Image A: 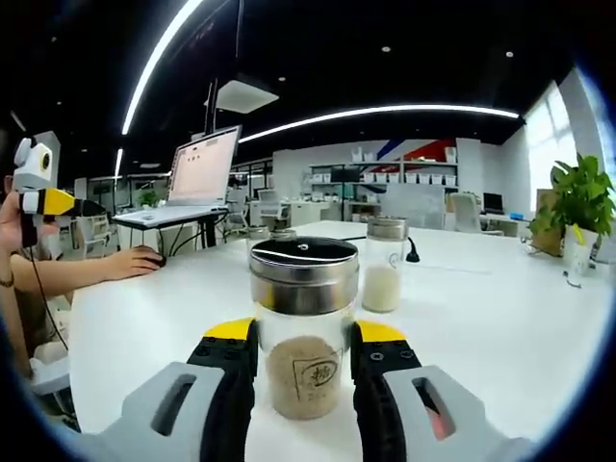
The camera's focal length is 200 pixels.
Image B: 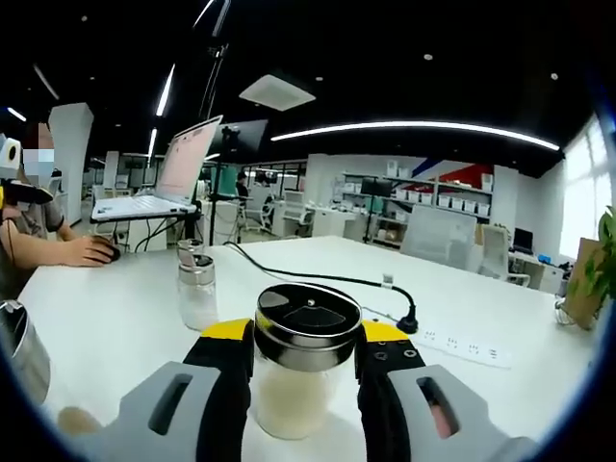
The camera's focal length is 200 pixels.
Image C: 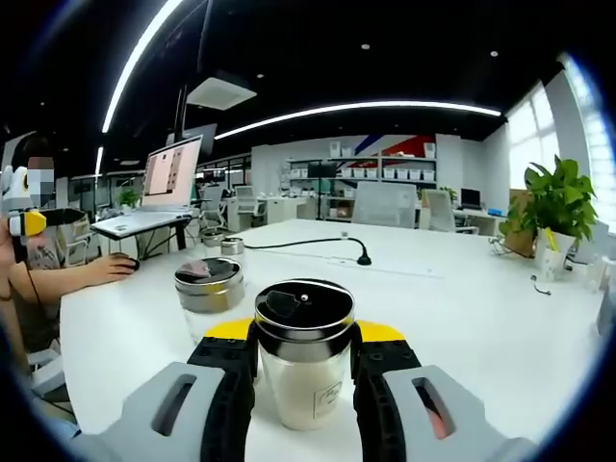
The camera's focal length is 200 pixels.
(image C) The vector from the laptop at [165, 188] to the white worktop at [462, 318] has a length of 857 mm.
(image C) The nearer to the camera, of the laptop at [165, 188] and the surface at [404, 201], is the laptop at [165, 188].
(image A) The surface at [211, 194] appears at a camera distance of 547 mm.
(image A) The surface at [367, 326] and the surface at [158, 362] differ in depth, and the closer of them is the surface at [367, 326].
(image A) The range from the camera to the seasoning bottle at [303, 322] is 80 mm.
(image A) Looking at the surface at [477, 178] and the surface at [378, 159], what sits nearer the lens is the surface at [477, 178].
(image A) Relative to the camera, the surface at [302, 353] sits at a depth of 83 mm.
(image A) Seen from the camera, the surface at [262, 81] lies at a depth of 2372 mm.
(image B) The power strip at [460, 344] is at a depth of 211 mm.
